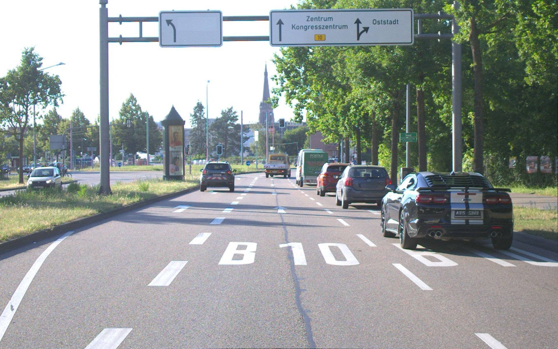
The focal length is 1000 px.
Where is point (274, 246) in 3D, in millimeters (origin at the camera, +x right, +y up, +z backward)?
(-54, -1308, -17440)

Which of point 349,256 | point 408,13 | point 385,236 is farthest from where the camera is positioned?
point 408,13

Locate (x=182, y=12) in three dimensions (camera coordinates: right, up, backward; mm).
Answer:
(-3281, 5453, -34573)

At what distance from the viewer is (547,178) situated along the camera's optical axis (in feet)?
163

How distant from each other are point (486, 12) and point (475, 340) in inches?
760

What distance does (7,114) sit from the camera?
262 ft

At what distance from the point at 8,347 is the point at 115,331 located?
105 cm

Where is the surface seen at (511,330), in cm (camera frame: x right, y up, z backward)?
(214, -144, -907)

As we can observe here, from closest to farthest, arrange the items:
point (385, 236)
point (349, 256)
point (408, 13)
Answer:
point (349, 256) < point (385, 236) < point (408, 13)

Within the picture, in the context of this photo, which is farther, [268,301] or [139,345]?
[268,301]

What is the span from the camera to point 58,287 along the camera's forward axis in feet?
38.3

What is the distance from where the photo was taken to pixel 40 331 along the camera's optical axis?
8716mm

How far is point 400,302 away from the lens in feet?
35.2

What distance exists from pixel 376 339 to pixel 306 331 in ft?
2.45

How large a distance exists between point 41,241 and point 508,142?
39.2m

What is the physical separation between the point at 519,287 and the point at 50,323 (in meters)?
5.91

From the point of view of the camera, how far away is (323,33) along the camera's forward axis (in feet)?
113

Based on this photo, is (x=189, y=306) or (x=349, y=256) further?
(x=349, y=256)

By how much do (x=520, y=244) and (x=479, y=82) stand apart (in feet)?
71.1

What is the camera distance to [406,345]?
8198 mm

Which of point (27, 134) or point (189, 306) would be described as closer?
point (189, 306)

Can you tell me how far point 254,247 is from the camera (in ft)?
56.1

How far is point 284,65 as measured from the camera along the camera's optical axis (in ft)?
191
